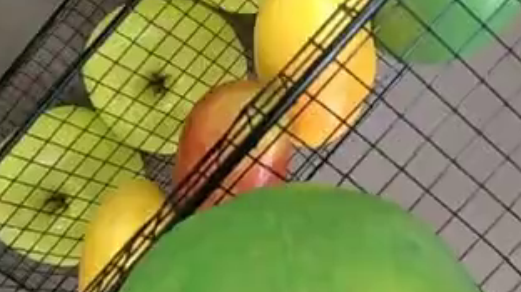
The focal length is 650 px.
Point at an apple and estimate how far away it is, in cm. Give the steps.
Location: (166, 59)
Opposite edges: (108, 127), (215, 12)
Size in the image = √((215 - 108)² + (127 - 12)²) = 157 px
Physical size ≈ 10.5 cm
Depth = focal length · physical size / size in the image = 650 · 10.5 / 157 = 43.5 cm
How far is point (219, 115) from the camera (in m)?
0.323
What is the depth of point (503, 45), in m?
0.571
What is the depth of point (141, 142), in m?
0.433
